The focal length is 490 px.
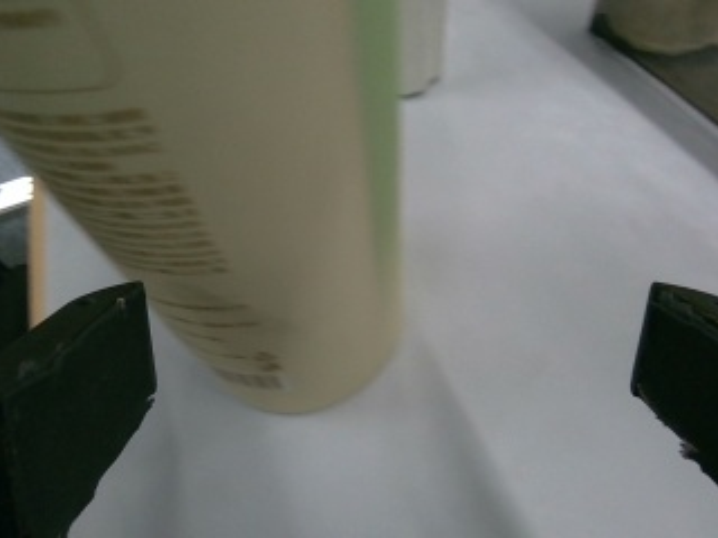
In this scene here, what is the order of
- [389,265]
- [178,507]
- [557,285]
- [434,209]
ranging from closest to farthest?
[389,265], [178,507], [557,285], [434,209]

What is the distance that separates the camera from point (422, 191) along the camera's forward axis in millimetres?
222

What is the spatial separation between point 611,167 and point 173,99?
8.14 inches

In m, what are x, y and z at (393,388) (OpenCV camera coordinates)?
(0.012, 0.042, 0.173)

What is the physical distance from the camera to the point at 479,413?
16.5 cm

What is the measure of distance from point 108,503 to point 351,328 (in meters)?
0.105

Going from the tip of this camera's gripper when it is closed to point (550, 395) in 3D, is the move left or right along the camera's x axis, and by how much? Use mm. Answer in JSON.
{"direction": "right", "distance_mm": 59}

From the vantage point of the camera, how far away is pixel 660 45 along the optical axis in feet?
0.775

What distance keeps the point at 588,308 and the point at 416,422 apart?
0.078 meters

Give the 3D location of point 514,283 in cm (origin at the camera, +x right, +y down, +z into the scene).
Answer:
(6.1, 0.6, 19.2)

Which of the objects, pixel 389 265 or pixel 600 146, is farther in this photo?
pixel 600 146

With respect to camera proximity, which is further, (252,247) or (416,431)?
(416,431)

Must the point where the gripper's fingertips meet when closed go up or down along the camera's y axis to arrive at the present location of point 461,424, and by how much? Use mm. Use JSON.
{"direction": "down", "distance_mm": 46}

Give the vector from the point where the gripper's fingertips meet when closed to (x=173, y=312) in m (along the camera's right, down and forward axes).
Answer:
(-0.050, 0.004, 0.002)

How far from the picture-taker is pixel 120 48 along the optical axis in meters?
0.063

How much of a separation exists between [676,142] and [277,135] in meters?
0.218

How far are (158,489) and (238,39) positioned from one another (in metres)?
0.149

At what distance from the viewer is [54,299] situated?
20.8 centimetres

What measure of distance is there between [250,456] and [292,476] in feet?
0.054

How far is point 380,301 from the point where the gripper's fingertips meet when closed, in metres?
0.026

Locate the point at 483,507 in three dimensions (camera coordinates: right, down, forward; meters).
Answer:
(0.038, 0.073, 0.149)

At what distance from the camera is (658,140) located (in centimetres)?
22.7

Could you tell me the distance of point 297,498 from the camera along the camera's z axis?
155mm

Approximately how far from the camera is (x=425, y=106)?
255 mm

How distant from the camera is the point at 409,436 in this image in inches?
6.42

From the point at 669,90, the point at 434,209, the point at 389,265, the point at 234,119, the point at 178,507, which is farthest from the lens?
the point at 669,90

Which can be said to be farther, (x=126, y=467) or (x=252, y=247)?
(x=126, y=467)
